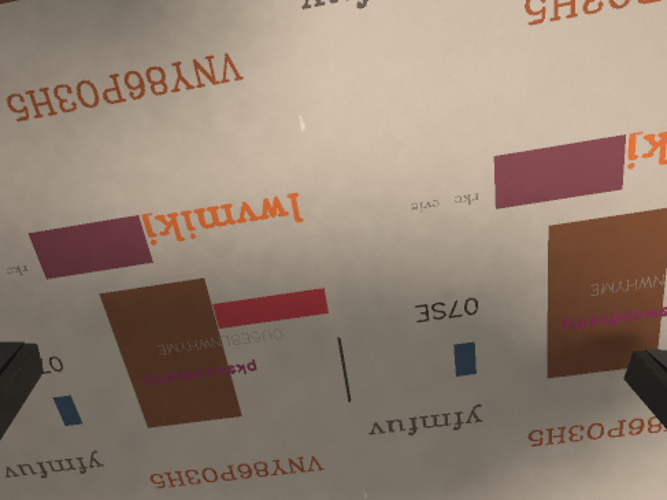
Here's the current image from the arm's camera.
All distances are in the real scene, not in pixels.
How far apart, point to point, are pixel <448, 29> and pixel <447, 110>? Say it as you would aloud.

one centimetre

Estimate the camera's range to pixel <448, 29>. Say it as you would aloud.

eight centimetres

Is the distance from the camera to pixel <447, 110> smaller than the distance from the camera to pixel <554, 432>?

yep

In this picture, how far from the camera is pixel <128, 92>? Say it as you would aloud.

eight centimetres

What distance separates pixel <478, 148> from the camera? Say it as you would aloud.

nine centimetres

Estimate the distance from the camera to pixel <255, 104>. Say it as you would aloud.

eight centimetres

